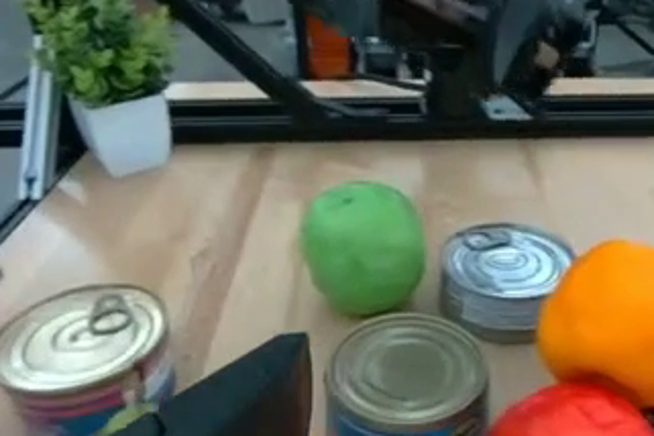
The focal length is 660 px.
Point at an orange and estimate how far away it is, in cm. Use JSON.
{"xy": [620, 308], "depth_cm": 27.0}
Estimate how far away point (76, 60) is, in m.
0.524
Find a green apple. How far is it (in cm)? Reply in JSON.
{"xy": [363, 229], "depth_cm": 38.5}
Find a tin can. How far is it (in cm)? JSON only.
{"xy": [78, 353], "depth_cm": 32.8}
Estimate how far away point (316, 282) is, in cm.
40.6
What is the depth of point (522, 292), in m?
0.388
